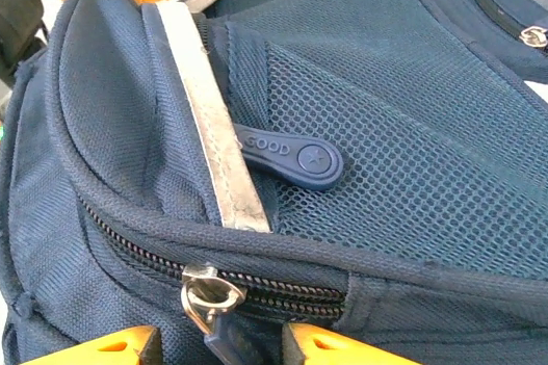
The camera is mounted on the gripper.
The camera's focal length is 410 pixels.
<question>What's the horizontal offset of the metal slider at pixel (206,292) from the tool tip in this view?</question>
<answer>It's 3 mm to the left.</answer>
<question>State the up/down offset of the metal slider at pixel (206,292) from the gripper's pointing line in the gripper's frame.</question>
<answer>It's 14 mm up.</answer>
